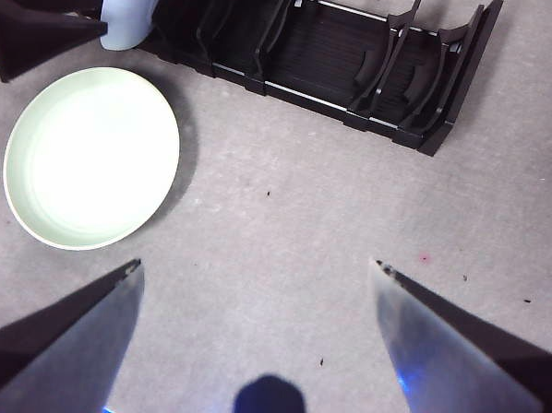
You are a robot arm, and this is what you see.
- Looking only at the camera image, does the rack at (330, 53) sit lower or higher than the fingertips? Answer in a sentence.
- In the camera image, the rack at (330, 53) appears higher than the fingertips.
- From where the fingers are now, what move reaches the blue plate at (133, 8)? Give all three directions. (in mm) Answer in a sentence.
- That's 105 millimeters to the left, 87 millimeters up and 255 millimeters forward.
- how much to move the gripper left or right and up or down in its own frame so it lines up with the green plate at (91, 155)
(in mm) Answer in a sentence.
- The in-plane displacement from the gripper axis to the green plate at (91, 155) amounts to 191 millimeters to the left and 59 millimeters down.
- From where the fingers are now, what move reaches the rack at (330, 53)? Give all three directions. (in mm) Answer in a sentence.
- That's 71 millimeters to the right, 48 millimeters up and 341 millimeters forward.
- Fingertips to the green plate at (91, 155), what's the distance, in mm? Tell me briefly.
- 388 millimeters, roughly.
